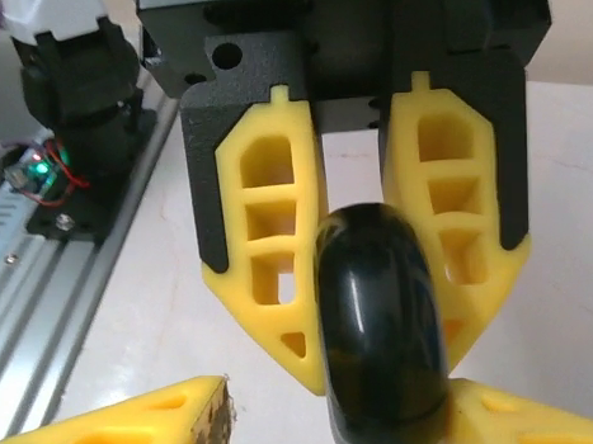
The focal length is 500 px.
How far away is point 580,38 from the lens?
2.305 feet

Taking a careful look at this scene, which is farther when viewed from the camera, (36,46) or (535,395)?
(36,46)

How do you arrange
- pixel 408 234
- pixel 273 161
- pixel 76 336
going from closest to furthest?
pixel 408 234 → pixel 273 161 → pixel 76 336

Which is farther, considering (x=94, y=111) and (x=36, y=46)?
(x=94, y=111)

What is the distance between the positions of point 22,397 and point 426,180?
34.4 centimetres

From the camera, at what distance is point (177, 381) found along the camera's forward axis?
350mm

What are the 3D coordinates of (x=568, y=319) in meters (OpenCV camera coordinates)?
(0.220, 0.079, 0.389)

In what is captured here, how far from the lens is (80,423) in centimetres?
7.3

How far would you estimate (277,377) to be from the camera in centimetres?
35.2

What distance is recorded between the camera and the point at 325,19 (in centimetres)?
10.8

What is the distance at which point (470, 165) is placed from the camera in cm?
9.7

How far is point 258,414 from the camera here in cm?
33.2

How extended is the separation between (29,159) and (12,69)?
0.750ft

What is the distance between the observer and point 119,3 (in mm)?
706

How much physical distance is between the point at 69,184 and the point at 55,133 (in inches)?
1.91

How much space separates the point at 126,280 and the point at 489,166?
0.365 meters

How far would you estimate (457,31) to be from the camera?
96mm

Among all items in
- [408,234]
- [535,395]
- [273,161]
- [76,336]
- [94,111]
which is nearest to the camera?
[408,234]

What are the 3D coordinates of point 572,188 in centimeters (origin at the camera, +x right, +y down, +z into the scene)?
(29.1, -3.6, 50.7)

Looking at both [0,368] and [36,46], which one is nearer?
[0,368]

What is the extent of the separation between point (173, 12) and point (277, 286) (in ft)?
0.202

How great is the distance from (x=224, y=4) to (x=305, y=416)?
289mm

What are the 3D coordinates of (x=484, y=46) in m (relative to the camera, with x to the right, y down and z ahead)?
(0.037, -0.035, 0.095)
